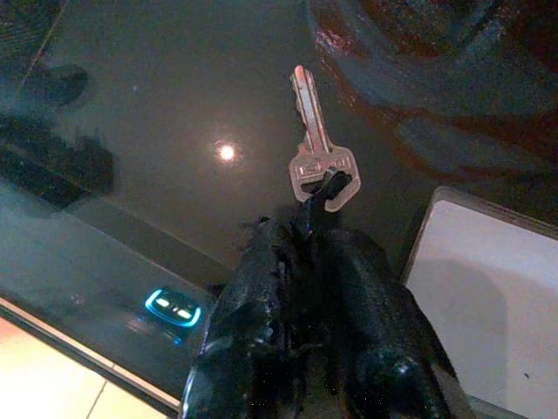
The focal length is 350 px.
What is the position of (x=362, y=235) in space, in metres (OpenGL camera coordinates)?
(0.020, -0.007, -0.085)

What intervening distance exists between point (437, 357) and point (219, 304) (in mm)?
41

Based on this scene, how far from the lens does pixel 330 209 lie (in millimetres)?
106

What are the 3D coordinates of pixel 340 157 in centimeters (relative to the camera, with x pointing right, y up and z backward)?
(2.0, 1.5, -11.3)

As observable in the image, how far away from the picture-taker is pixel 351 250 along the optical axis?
78mm

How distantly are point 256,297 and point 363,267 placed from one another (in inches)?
0.89

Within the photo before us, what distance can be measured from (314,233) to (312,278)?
0.054 ft

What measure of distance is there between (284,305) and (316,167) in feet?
0.182

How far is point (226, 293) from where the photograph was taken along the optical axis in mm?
71

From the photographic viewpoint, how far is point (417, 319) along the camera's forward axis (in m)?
0.066

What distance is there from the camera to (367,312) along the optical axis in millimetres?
64

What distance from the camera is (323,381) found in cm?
7.2

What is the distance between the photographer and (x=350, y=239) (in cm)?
8.2

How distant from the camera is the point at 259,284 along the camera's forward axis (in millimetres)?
69

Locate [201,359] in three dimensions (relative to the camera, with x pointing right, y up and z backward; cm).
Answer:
(-1.3, -2.7, -6.2)

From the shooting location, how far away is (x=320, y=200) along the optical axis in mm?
106

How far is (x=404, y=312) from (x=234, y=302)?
32 millimetres
